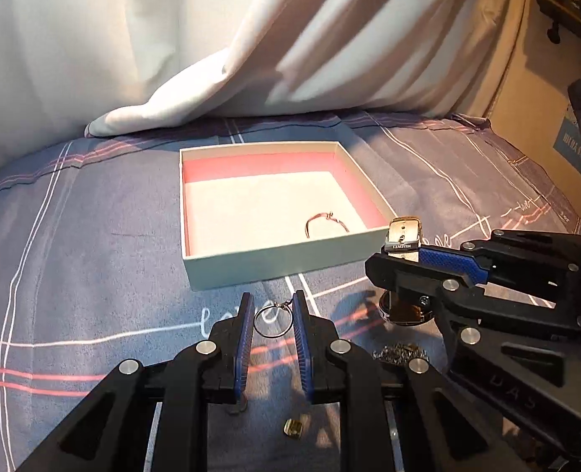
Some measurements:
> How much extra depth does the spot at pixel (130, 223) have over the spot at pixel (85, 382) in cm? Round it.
11
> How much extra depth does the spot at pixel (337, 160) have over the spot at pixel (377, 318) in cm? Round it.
11
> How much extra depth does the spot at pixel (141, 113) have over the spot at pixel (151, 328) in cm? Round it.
11
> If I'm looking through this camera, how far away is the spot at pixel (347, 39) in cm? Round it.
29
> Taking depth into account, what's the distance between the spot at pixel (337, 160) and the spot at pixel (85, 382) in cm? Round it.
36
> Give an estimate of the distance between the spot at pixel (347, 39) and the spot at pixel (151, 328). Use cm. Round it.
43
